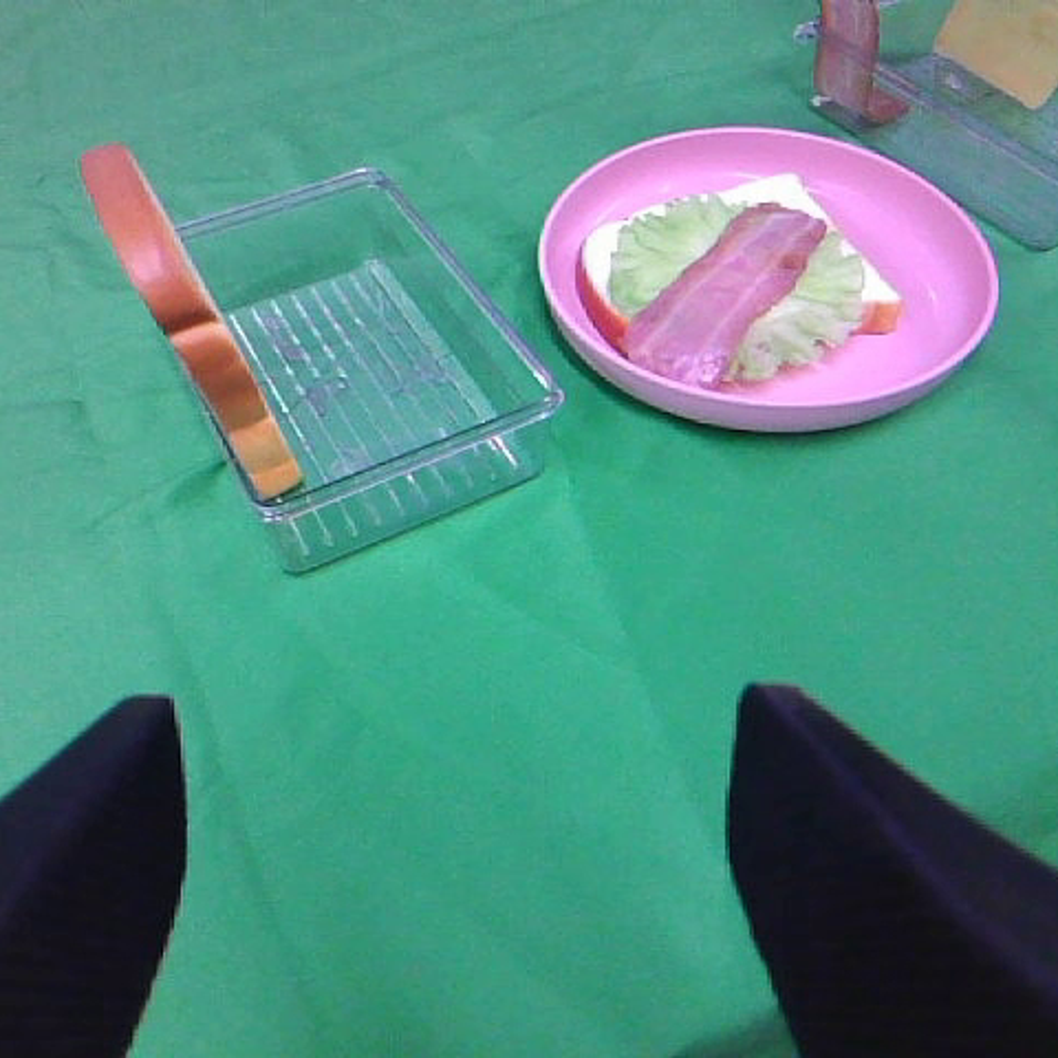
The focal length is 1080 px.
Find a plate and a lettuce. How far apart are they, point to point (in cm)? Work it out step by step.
Plate: at (909, 230), depth ≈ 54.9 cm
Lettuce: at (660, 243), depth ≈ 51.9 cm
Gap in the image plane ≈ 13.0 cm
Depth gap = 54.9 - 51.9 = 3.0 cm
Straight-line distance = √(gap in the image plane² + depth gap²) = √(13.0² + 3.0²) = 13.3 cm
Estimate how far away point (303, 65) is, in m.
0.719
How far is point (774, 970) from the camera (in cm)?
10.9
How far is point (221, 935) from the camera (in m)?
0.352
